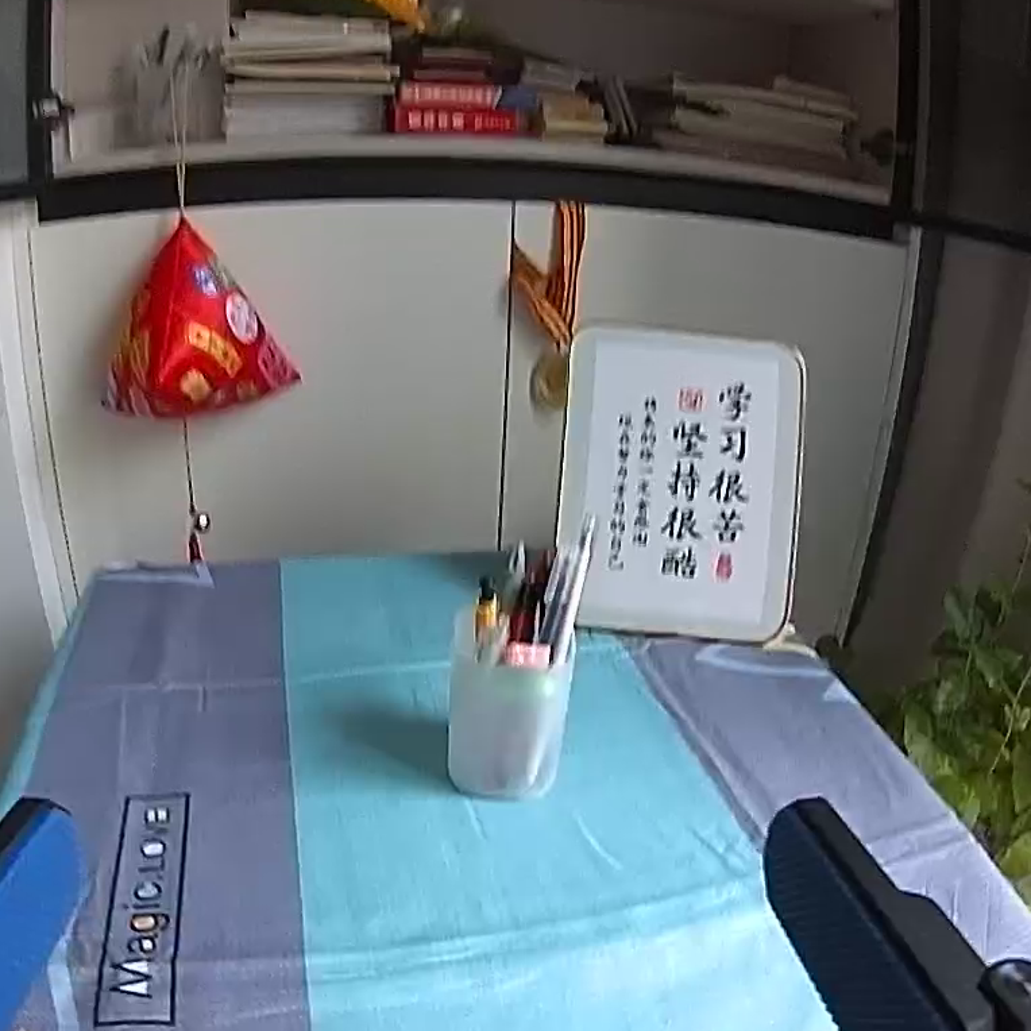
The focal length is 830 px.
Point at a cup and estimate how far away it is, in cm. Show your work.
Position in the image: (499, 745)
Edge pixels: (450, 700), (566, 717)
Size in the image = √((566 − 450)² + (717 − 700)²) = 117 px
True size ≈ 6.5 cm
Depth = focal length × true size ÷ size in the image = 830 × 6.5 ÷ 117 = 46.1 cm
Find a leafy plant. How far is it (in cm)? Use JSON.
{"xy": [987, 721], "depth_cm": 65.6}
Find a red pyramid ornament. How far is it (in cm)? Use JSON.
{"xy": [193, 348], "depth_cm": 70.2}
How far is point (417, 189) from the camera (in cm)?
81.0
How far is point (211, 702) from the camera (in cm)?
54.2
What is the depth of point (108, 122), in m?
0.781
